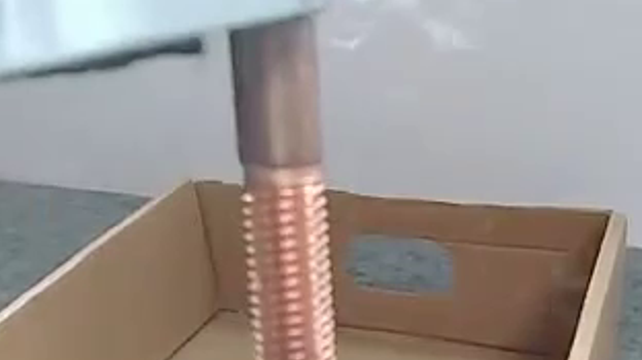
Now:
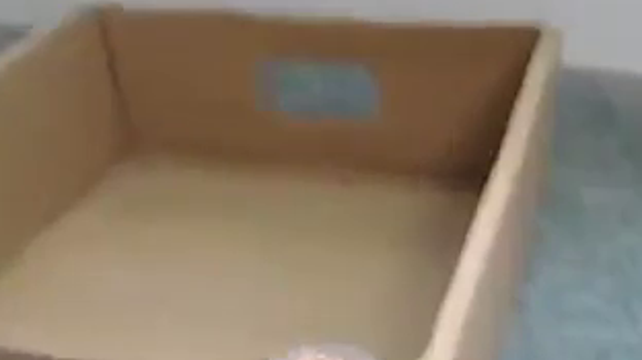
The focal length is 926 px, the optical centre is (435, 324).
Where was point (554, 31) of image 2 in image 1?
[620, 217]
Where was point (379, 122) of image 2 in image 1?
[454, 297]
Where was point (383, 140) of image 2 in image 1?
[457, 314]
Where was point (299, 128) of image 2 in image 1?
[377, 299]
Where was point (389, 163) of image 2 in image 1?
[462, 335]
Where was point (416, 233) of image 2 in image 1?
out of view
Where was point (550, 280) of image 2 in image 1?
out of view
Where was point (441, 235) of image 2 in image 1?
out of view
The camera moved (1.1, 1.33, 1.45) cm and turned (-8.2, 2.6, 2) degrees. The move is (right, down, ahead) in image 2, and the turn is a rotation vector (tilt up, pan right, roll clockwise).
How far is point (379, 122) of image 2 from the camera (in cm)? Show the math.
Match in image 1: (454, 297)
Lens distortion: small
Without the rotation = (454, 297) rotated by (8.2, -2.6, -2) degrees = (409, 163)
Disparity in y = 163 - 122 = 41 px
Pixels from centre = 163 - 324 = -161 px
Depth = (focal length * move down - pixels from centre * move ahead) / disparity = (926 * 1.33 - (-161) * 1.45) / 41 = (1231.58 - (-233.45)) / 41 = 1465.03 / 41 = 35.7 cm
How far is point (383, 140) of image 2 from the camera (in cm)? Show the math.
Match in image 1: (457, 314)
Lens distortion: small
Without the rotation = (457, 314) rotated by (8.2, -2.6, -2) degrees = (412, 180)
Disparity in y = 180 - 140 = 40 px
Pixels from centre = 180 - 324 = -144 px
Depth = (focal length * move down - pixels from centre * move ahead) / disparity = (926 * 1.33 - (-144) * 1.45) / 40 = (1231.58 - (-208.8)) / 40 = 1440.38 / 40 = 36.0 cm
